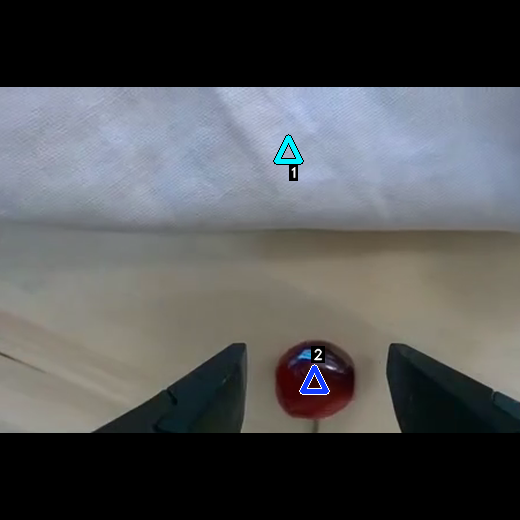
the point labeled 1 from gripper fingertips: 5.9 cm
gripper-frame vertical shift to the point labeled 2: 0.2 cm down
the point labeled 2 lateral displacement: 0.4 cm to the left
